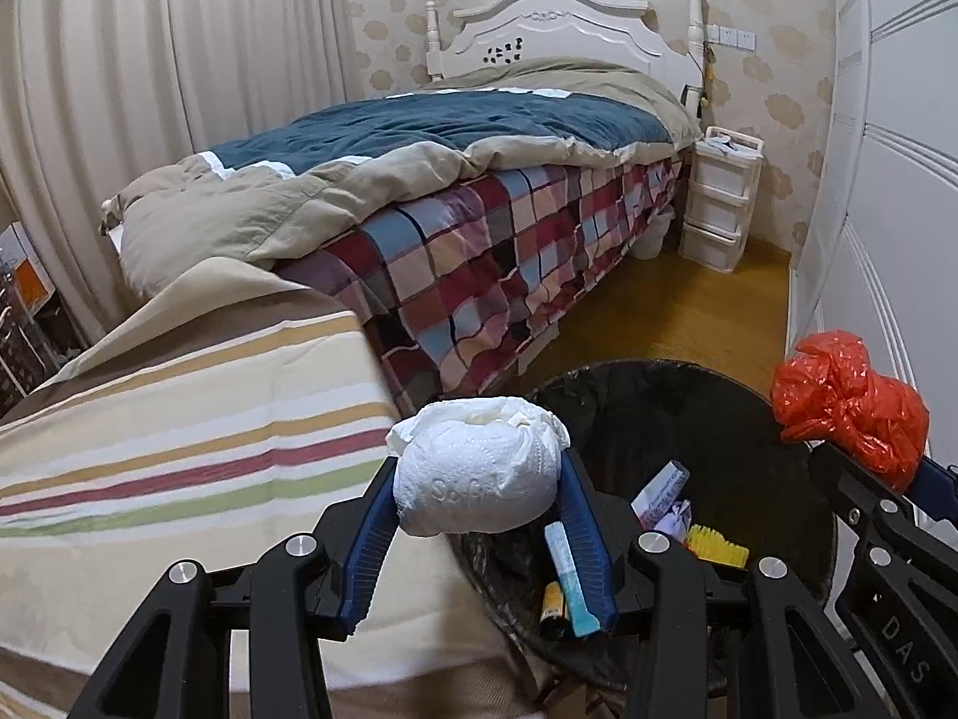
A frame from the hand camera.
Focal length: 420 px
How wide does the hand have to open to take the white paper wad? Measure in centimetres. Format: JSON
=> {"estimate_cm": 4.3}
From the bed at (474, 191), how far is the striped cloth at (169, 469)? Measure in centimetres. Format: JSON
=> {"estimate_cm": 53.9}
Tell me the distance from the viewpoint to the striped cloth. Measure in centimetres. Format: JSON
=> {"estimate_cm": 19.0}
